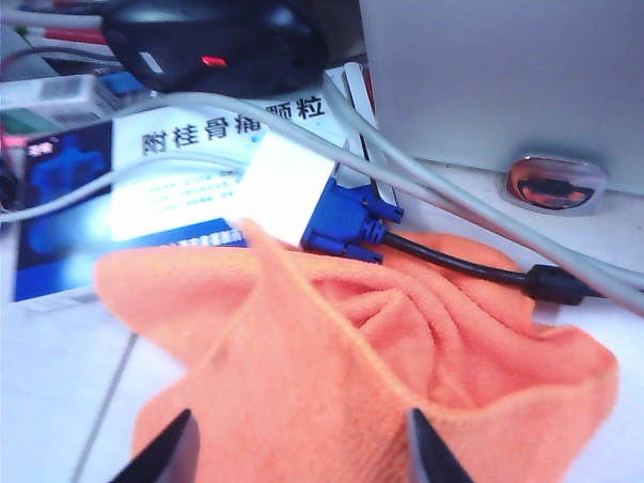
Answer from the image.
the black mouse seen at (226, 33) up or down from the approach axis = Up.
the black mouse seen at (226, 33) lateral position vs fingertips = Left 5 cm.
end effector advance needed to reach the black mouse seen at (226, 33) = 18 cm.
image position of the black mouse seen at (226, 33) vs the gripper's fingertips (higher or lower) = Higher.
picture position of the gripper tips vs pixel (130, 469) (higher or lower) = Higher.
